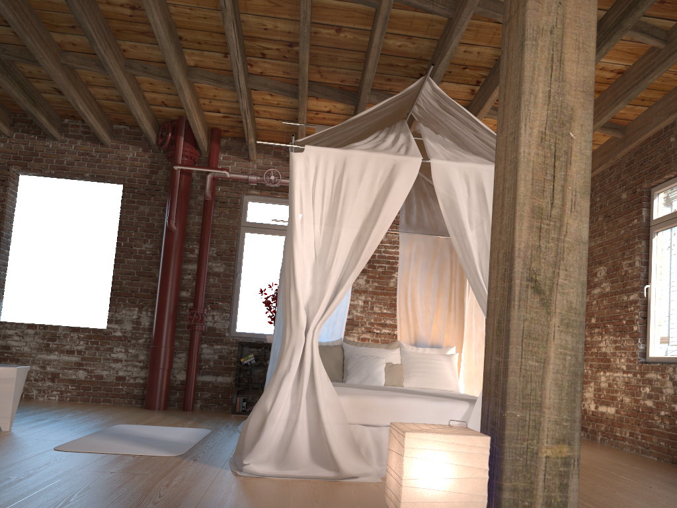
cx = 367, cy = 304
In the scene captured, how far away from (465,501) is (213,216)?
588 cm

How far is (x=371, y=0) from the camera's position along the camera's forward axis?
4.39 meters

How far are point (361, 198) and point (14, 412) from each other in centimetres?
322

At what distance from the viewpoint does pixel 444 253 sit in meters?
6.16

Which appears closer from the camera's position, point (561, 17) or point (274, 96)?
point (561, 17)

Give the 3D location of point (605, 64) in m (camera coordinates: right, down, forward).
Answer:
(2.12, -2.14, 5.21)

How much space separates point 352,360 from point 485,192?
2.30 meters

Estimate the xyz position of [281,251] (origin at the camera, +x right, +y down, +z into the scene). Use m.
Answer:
(-1.09, -0.66, 7.34)

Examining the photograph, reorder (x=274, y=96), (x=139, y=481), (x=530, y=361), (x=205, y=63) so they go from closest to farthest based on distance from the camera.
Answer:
(x=530, y=361), (x=139, y=481), (x=205, y=63), (x=274, y=96)

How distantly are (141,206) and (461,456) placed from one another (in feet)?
20.2

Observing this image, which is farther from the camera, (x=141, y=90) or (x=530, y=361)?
(x=141, y=90)

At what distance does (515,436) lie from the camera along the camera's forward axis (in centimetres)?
207

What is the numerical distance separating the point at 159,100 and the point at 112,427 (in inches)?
142

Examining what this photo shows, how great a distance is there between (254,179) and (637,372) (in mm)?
4683

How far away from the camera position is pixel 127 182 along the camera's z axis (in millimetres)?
7093

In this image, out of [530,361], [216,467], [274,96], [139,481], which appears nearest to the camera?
[530,361]

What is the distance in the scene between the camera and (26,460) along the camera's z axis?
3476 millimetres

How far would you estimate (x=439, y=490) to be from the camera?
2.03 m

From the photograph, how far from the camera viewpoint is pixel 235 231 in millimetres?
7196

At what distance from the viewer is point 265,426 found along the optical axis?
11.6ft

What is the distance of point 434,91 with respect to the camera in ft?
13.2

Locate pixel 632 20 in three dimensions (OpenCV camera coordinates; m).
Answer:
(1.89, -2.04, 4.19)
